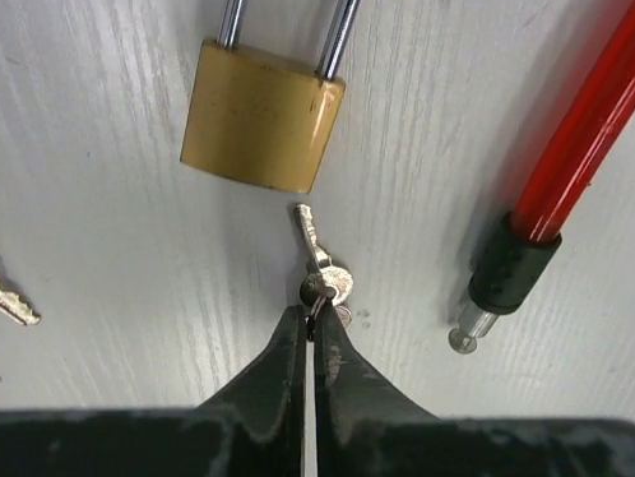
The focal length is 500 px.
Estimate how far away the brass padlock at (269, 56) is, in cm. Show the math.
Actual size: about 2.8 cm
Edge pixels: (204, 42), (336, 71)
Size in pixels = sqrt((336 - 204)^2 + (71 - 42)^2) = 135 px
Distance from the camera = focal length * actual size / size in pixels = 500 * 2.8 / 135 = 10.4 cm
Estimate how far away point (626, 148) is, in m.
0.127
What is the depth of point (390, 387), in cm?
9.0
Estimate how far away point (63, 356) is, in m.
0.154
